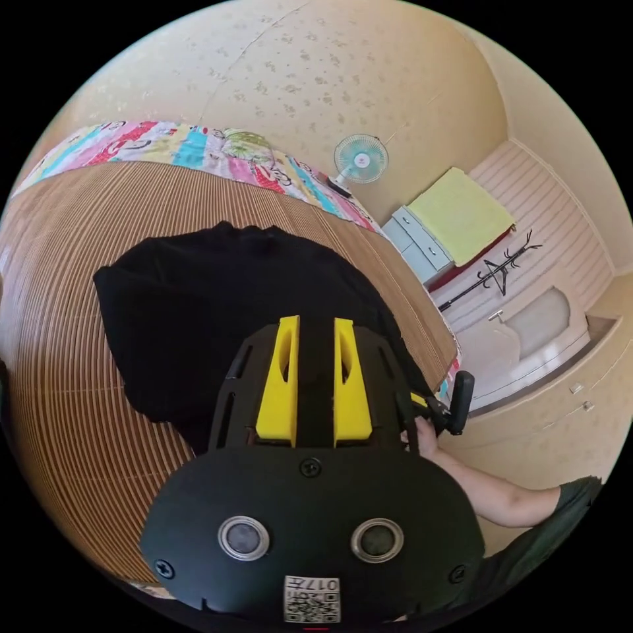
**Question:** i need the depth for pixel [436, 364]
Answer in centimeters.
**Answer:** 62.6 cm.

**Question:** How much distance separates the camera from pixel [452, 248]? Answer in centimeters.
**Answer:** 167.4 cm.

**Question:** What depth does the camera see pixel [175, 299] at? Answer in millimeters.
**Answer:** 189 mm.

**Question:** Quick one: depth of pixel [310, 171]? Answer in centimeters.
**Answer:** 113.8 cm.

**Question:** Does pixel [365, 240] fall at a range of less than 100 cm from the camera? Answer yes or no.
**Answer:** Yes.

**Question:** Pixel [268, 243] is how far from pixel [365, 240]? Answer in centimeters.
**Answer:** 64.5 cm.

